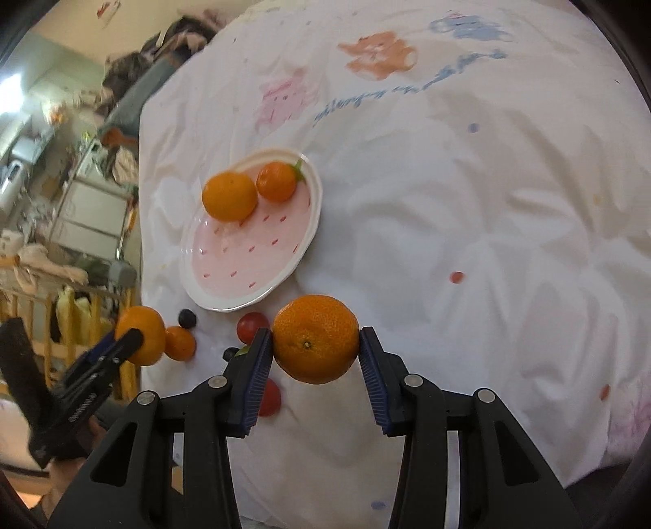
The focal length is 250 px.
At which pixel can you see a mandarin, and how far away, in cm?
(315, 339), 10.7 cm

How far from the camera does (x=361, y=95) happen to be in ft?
0.754

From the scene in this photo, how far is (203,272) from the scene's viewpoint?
0.284 meters

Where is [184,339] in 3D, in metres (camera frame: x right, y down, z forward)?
(-0.152, 0.080, 0.255)

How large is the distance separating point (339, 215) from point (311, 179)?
49 millimetres

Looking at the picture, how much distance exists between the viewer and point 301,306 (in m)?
0.115

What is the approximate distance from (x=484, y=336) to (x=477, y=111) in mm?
195

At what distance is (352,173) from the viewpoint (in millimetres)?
224

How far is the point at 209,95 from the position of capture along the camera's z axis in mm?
431

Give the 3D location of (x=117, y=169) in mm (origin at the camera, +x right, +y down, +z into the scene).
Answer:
(-735, -375, 660)

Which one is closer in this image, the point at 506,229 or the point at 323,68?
the point at 506,229

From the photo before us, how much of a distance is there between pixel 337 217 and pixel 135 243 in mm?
2207

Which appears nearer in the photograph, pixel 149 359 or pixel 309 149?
pixel 149 359

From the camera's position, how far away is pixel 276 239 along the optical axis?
261 mm

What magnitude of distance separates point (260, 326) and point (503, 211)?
0.226m

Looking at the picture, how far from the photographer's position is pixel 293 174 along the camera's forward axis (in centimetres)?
25.0

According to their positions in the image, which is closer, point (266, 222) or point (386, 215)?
point (386, 215)

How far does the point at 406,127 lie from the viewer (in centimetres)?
20.3
